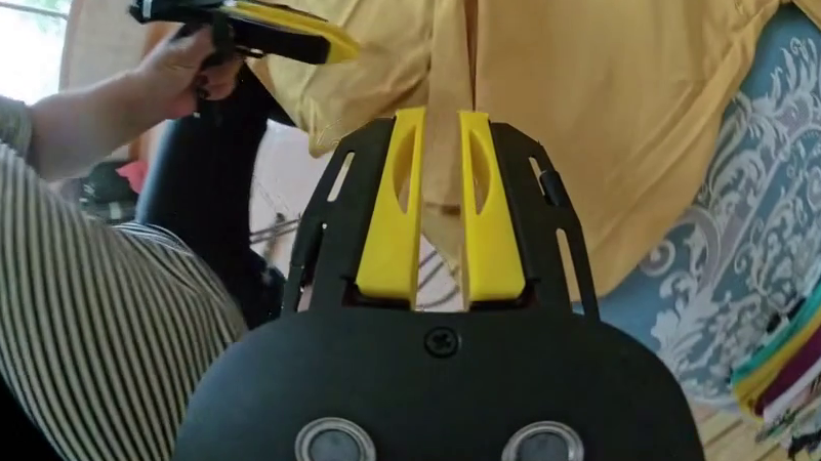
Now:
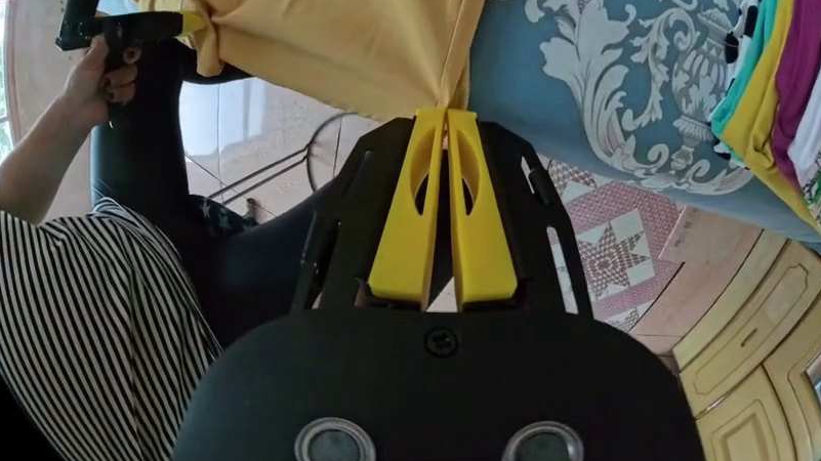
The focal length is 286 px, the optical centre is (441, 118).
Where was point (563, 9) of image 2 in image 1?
[686, 291]
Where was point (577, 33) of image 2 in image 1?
[685, 309]
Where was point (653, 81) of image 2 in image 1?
[712, 343]
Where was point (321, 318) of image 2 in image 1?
on the gripper
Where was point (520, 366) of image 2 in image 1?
on the gripper
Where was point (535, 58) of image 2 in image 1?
[648, 321]
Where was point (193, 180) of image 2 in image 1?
hidden
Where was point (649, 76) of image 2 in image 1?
[712, 340]
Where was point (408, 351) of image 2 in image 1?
on the gripper
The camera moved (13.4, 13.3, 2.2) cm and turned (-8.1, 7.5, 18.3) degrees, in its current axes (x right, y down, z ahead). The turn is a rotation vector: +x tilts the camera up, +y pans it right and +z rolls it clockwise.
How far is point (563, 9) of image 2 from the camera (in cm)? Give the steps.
Same point in image 1: (686, 291)
Lens distortion: too large to triangulate
Depth: about 19.1 cm
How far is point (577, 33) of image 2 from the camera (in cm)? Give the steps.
Same point in image 1: (685, 309)
Lens distortion: too large to triangulate
Depth: about 19.1 cm
